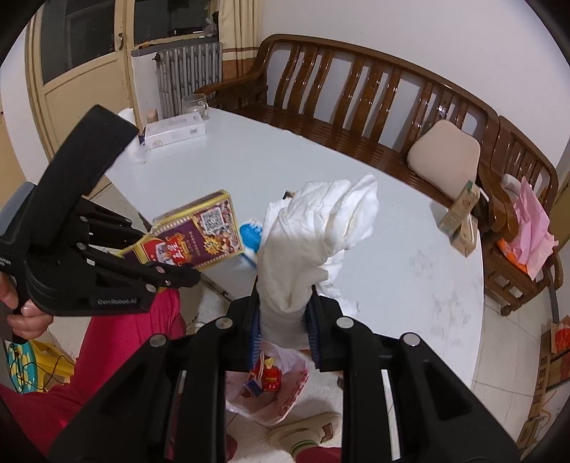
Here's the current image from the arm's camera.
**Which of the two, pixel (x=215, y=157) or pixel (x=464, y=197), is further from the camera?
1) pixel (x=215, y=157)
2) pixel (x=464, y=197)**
1

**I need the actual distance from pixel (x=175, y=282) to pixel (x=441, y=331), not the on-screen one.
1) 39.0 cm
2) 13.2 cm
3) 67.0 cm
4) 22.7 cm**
1

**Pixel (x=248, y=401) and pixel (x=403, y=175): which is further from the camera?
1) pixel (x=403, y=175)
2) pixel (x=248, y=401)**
1

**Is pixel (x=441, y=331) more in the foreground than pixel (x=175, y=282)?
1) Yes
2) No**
2

